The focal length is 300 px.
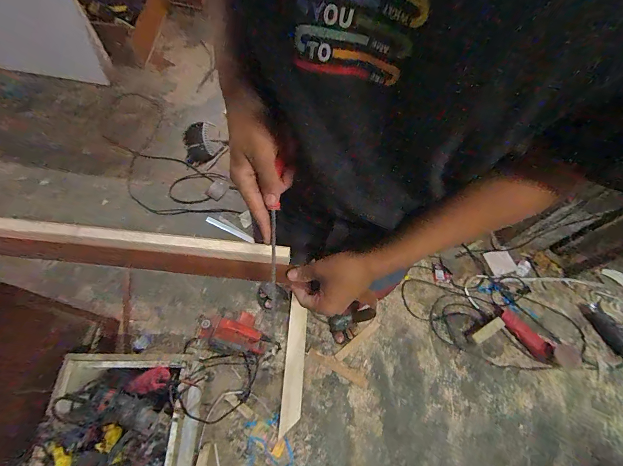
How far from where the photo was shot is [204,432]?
1.072 m

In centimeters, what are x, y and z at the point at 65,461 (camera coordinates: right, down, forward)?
(-66.0, 61.4, 81.1)

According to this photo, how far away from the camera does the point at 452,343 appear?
4.235 feet

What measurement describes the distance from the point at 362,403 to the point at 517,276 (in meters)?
0.955

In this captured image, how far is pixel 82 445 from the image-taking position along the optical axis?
2.854ft

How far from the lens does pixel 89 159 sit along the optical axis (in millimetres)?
1494

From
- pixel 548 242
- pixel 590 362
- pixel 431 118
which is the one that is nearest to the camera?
pixel 431 118

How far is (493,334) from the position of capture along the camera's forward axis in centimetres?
130.6

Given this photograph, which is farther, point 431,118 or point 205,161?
point 205,161

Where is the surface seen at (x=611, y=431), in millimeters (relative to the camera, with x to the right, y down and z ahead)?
(1176, 780, 1189)

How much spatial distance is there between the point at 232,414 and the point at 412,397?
69.3 cm

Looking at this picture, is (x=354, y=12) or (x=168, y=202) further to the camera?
(x=168, y=202)

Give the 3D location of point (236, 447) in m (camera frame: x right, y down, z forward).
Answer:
(-0.265, 0.758, 1.064)

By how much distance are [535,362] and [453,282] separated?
1.450ft

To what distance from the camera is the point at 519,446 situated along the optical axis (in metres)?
1.152

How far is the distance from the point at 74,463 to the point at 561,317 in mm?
1894

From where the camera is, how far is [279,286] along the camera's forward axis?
1342mm

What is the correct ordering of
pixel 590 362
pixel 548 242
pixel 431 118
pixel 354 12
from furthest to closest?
pixel 548 242 → pixel 590 362 → pixel 431 118 → pixel 354 12

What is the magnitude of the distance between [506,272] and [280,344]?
111.5 centimetres

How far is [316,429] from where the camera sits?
110.0 centimetres

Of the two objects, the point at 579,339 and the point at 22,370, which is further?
the point at 579,339

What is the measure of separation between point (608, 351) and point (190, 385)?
66.48 inches

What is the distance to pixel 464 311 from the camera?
135.9 cm
